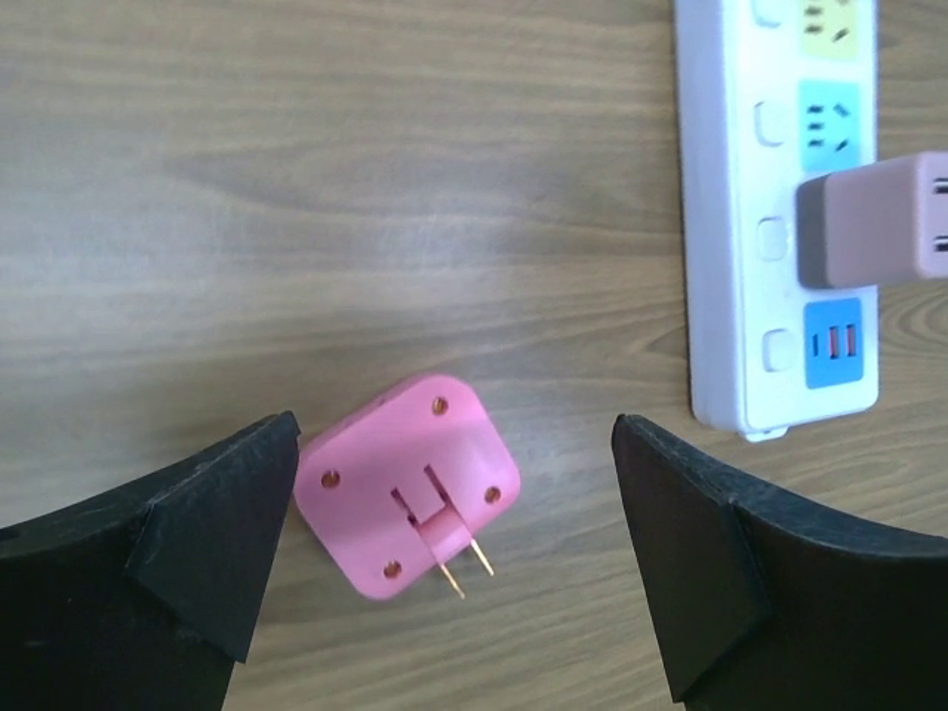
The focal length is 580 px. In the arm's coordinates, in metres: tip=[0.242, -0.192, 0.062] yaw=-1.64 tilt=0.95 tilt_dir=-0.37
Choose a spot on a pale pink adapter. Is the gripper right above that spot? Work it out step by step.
Pale pink adapter: at (400, 488)
Spot straight below the gripper: (418, 416)
Error right in the image ≈ -0.005 m
Error up in the image ≈ -0.022 m
Image right, in the arm's axes = (cos(yaw), sin(yaw)) = (cos(-1.64), sin(-1.64)) = (-0.069, -0.998)
Image up, in the arm's axes = (-sin(yaw), cos(yaw)) = (0.998, -0.069)
Move = error right · image right + error up · image up = -0.005 · (-0.069, -0.998) + (-0.022) · (0.998, -0.069) = (-0.022, 0.007) m
Target = tip + move = (0.242, -0.192) + (-0.022, 0.007) = (0.220, -0.185) m
Distance to move = √((-0.022)² + 0.007²) = 0.023 m
Lined up (within 0.02 m)? 0.023 ≥ 0.02, so no
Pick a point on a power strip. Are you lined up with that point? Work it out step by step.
Power strip: at (775, 73)
Spot straight below the gripper: (418, 416)
Error right in the image ≈ 0.129 m
Error up in the image ≈ 0.120 m
Image right, in the arm's axes = (cos(yaw), sin(yaw)) = (cos(-1.64), sin(-1.64)) = (-0.069, -0.998)
Image up, in the arm's axes = (-sin(yaw), cos(yaw)) = (0.998, -0.069)
Move = error right · image right + error up · image up = 0.129 · (-0.069, -0.998) + 0.120 · (0.998, -0.069) = (0.111, -0.137) m
Target = tip + move = (0.242, -0.192) + (0.111, -0.137) = (0.353, -0.329) m
Distance to move = √(0.111² + (-0.137)²) = 0.176 m
Lined up (within 0.02 m)? 0.176 ≥ 0.02, so no
